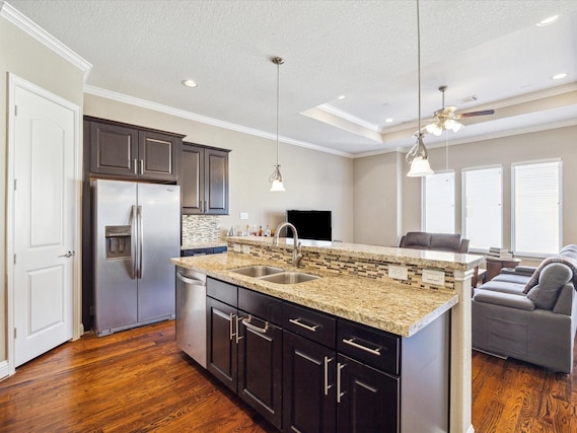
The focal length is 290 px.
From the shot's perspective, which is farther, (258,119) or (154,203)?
(258,119)

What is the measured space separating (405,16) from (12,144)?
10.9 feet

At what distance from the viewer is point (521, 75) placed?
3.59 metres

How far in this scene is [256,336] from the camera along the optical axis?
188 cm

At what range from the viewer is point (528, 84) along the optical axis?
385cm

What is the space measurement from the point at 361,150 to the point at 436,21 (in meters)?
4.66

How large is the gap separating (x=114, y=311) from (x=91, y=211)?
1.14 m

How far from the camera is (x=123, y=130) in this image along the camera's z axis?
349 centimetres

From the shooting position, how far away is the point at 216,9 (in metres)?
2.25

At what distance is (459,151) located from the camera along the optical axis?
5.93m

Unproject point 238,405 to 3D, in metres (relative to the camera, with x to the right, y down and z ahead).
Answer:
(-0.35, 1.34, 2.09)

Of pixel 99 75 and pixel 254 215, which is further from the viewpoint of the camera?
pixel 254 215

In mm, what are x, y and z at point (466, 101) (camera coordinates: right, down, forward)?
(2751, -1764, 4452)

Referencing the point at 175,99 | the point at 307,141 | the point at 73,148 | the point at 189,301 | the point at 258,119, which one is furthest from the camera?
the point at 307,141

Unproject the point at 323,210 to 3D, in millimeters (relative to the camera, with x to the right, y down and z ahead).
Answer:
(813, -139, 6643)

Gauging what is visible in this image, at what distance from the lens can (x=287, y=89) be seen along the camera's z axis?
3620mm

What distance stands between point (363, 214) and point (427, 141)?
2.18 m

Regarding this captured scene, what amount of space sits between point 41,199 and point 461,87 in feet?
16.6

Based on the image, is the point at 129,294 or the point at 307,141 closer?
the point at 129,294

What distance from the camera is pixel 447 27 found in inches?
93.1

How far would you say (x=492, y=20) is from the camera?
2.27 m

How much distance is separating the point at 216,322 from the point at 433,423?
152 cm

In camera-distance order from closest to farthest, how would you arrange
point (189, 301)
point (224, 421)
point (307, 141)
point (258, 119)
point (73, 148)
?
point (224, 421) → point (189, 301) → point (73, 148) → point (258, 119) → point (307, 141)
